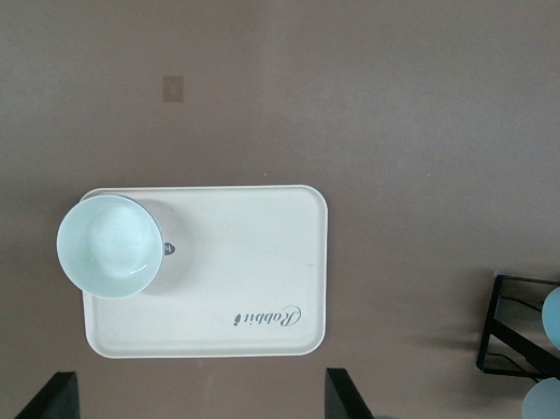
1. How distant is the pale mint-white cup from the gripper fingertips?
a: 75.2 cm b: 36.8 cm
b
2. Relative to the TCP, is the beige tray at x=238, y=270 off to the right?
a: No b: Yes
b
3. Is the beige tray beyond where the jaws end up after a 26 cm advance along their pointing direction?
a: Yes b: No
a
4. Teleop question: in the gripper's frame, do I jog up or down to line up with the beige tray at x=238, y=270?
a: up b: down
b
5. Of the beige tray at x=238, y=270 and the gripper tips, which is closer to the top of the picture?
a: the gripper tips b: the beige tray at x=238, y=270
b
